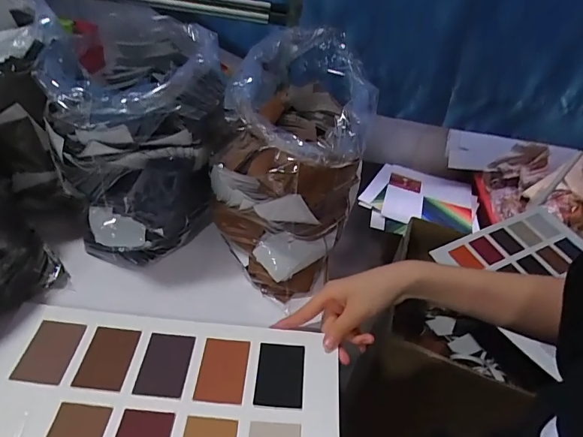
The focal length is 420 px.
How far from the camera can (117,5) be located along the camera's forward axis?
1099 mm

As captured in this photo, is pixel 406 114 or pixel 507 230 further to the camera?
pixel 406 114

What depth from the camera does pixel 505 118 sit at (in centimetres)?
143.3

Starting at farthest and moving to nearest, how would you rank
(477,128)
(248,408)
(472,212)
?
1. (472,212)
2. (477,128)
3. (248,408)

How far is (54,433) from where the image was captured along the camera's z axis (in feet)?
1.25

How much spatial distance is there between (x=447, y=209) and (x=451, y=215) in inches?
1.09

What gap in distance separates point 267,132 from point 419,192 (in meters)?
1.44

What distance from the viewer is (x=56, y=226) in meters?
0.57

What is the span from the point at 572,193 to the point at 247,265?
59.74 inches

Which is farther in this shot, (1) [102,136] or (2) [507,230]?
(2) [507,230]

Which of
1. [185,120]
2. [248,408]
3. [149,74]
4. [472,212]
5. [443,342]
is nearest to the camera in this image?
[248,408]

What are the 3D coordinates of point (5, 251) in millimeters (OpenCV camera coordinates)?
(-311, 36, 459)

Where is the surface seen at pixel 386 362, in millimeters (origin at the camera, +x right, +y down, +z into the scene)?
(167, 254, 744)

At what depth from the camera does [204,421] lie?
1.309ft

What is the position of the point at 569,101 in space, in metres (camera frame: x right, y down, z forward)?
(0.911, -0.383, 1.386)

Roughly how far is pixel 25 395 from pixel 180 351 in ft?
0.48

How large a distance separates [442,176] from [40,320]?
5.560 ft

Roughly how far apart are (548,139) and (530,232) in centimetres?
61.5

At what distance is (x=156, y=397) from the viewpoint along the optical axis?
1.348 ft

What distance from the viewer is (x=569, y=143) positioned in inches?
54.56

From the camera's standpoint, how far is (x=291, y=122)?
1.691 feet

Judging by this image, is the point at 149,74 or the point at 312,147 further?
the point at 149,74

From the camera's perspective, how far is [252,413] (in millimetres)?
406
